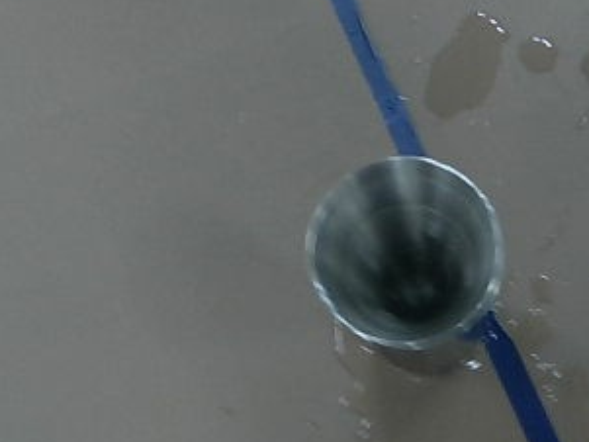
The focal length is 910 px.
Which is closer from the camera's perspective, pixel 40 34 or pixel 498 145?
pixel 498 145

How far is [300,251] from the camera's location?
349mm

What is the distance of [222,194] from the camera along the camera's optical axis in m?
0.36

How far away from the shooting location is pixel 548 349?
32.3cm

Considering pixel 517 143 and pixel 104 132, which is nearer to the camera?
pixel 517 143

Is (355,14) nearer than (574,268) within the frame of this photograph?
No

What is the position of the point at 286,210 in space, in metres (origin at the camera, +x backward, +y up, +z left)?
(-0.354, 0.004, 0.003)

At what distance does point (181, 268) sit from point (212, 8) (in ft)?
0.36

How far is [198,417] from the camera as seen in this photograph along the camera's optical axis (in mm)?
340

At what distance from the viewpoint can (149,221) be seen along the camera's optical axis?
1.188 feet

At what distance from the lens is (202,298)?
0.35 metres

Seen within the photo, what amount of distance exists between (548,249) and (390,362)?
0.07 m

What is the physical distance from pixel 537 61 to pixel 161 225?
0.527ft

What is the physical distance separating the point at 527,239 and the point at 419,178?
0.384 feet

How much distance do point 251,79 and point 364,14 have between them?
0.174 feet

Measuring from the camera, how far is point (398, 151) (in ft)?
1.15

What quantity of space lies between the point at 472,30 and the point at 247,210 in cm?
11.5

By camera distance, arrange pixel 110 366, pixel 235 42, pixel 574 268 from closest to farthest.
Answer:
pixel 574 268 < pixel 110 366 < pixel 235 42

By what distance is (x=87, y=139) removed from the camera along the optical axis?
0.38 m

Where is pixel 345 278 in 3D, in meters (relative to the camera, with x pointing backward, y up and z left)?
(-0.243, -0.015, -0.014)

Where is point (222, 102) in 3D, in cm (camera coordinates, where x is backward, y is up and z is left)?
(-36.9, 4.8, 2.9)

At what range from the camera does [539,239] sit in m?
0.33

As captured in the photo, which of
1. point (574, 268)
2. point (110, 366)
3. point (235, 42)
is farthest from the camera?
point (235, 42)
